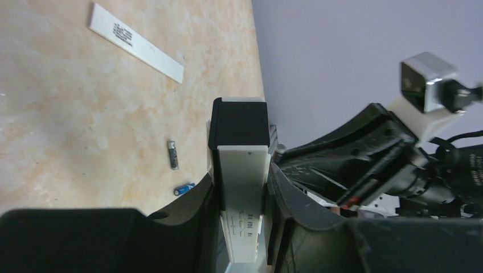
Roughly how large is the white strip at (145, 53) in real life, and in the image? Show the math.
True size ≈ 14.6 cm
Edge pixels: (92, 15), (181, 80)
Apparent size = √((181 - 92)² + (80 - 15)²) = 110 px
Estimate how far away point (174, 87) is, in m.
0.366
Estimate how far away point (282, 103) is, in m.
0.831
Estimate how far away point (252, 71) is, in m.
0.673
